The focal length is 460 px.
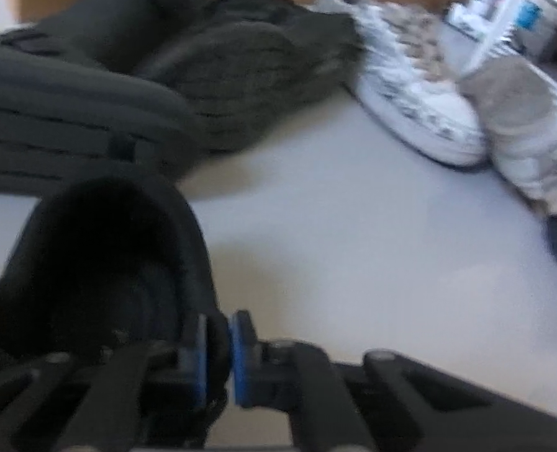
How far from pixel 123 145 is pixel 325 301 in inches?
6.82

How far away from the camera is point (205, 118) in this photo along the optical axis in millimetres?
337

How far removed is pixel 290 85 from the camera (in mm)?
404

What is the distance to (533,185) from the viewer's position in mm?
435

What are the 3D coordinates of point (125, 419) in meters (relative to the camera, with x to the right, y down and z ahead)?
(-0.024, 0.031, 0.066)

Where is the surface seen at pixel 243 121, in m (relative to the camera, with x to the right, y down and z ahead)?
(-0.028, -0.085, 0.369)

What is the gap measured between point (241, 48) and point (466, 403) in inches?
11.87

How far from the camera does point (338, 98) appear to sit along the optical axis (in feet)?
1.685

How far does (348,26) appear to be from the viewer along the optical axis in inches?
17.64

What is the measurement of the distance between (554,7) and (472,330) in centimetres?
94.9

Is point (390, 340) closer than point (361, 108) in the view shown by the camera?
Yes

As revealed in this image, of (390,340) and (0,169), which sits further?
(390,340)

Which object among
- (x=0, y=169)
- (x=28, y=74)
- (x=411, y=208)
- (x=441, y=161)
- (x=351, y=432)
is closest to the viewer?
(x=351, y=432)

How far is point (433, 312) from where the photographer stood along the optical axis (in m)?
0.348

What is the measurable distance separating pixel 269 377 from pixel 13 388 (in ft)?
0.182

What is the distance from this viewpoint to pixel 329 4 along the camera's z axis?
1.729 ft

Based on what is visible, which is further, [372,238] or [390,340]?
[372,238]

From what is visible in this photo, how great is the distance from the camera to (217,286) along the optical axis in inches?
11.94

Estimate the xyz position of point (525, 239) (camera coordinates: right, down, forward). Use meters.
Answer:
(0.273, 0.015, 0.456)

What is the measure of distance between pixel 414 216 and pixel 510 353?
154 mm

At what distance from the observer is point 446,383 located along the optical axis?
83mm

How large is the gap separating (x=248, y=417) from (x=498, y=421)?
0.205 m

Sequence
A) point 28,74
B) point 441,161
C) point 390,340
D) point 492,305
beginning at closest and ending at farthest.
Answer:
point 28,74
point 390,340
point 492,305
point 441,161
